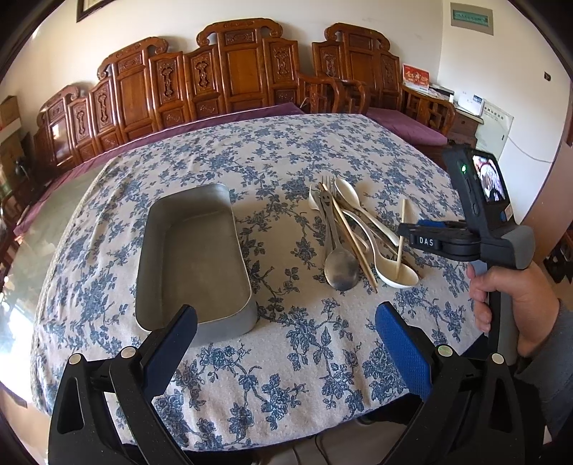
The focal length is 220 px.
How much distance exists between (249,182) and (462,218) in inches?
16.94

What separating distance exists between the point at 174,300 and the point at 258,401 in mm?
153

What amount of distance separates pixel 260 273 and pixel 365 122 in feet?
2.281

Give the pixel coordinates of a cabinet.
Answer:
(462,122)

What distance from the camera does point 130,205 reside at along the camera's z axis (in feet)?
1.227

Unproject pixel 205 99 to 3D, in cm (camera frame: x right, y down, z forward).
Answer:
(-48.4, -86.4, 105.3)

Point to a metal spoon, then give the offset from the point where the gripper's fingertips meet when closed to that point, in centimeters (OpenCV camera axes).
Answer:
(340, 272), offset (6.6, 0.0, 12.8)

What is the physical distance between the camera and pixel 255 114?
3.503ft

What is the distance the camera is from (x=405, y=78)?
1162 millimetres

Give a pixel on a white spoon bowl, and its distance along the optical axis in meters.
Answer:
[401, 275], 0.247 meters

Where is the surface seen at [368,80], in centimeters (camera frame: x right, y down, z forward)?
(58.0, -115.0, 115.6)

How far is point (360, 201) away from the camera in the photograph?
35.9 cm

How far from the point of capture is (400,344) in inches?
3.25

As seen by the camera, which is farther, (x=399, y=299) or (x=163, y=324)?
(x=399, y=299)

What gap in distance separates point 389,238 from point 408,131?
3.139ft

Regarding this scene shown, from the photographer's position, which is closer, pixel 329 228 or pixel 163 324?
pixel 163 324

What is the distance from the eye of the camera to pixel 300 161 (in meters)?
0.449

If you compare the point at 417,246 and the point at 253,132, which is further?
the point at 253,132

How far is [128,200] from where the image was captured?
38.2cm

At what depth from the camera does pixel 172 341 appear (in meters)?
0.084

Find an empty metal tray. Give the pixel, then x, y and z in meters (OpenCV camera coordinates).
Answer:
(190,258), at (-0.131, 0.020, 0.281)
